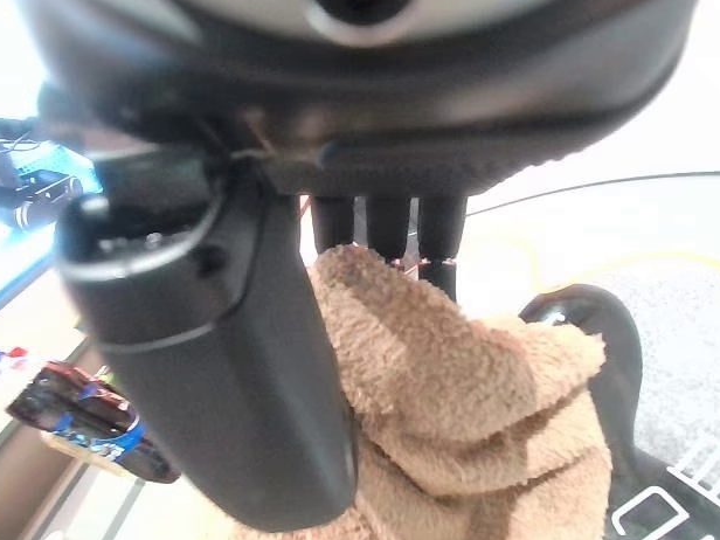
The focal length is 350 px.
How far apart, point to point, are the spot at <235, 477> and the spot at <402, 379> (cm)? No need to be exact. Tell me briefly.
Answer:
About 4 cm apart.
I'm wondering how far the spot at <325, 492> is from the spot at <298, 271>. [cm] No need to be exact. Answer in a sentence.
Answer:
They're about 5 cm apart.
Quick one: depth of the spot at <402, 379> (cm)? No need to be exact. Answer in a sentence.
Answer:
It's 8 cm away.
Please report the distance between the lens and the spot at <235, 477>. [cm] No need to be exact. Tell me briefly.
Answer:
Around 7 cm.
How distant is the spot at <227, 497> from the spot at <464, 336> (cm)? No need to be exact. Tell me briefly.
Answer:
Around 6 cm.
Please report the distance between the lens and the spot at <227, 497>. [cm] No need to be exact. Tell me briefly.
Answer:
Estimated at 7 cm.
